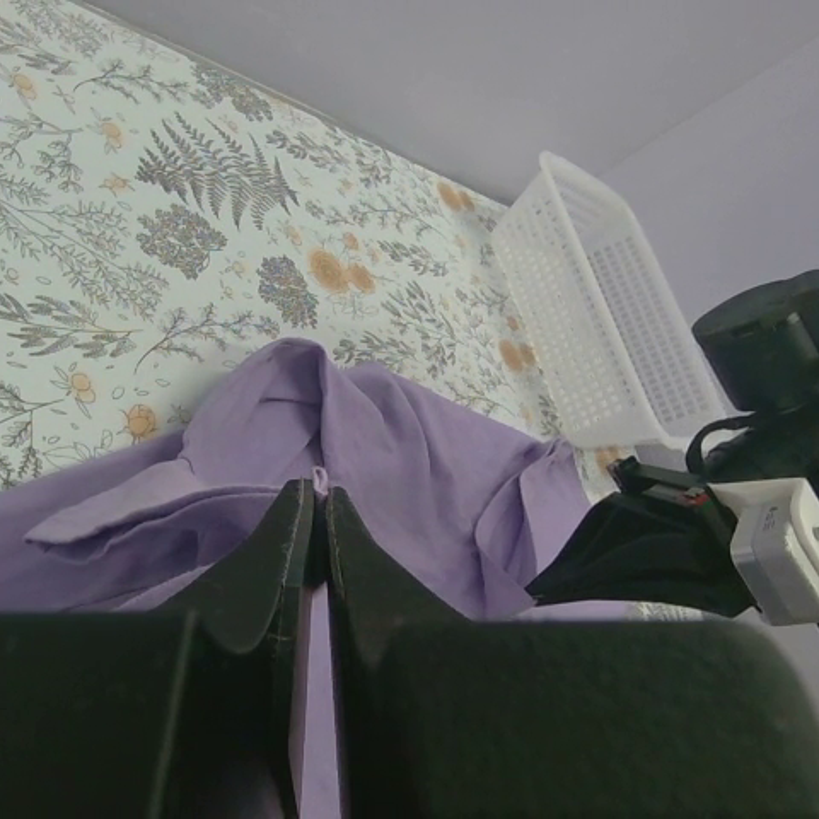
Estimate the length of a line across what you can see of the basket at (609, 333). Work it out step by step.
Physical size ≈ 30.1 cm
Opposite edges: (535, 179), (654, 442)
Apparent size = sqrt((654 - 535)^2 + (442 - 179)^2) = 289 px
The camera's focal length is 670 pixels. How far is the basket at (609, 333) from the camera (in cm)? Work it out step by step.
Depth = focal length * physical size / apparent size = 670 * 30.1 / 289 = 69.8 cm
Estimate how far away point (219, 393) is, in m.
0.378
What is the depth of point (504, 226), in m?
0.769
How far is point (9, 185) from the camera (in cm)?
37.2
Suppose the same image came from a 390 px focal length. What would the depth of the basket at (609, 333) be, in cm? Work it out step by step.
Depth = focal length * physical size / apparent size = 390 * 30.1 / 289 = 40.6 cm
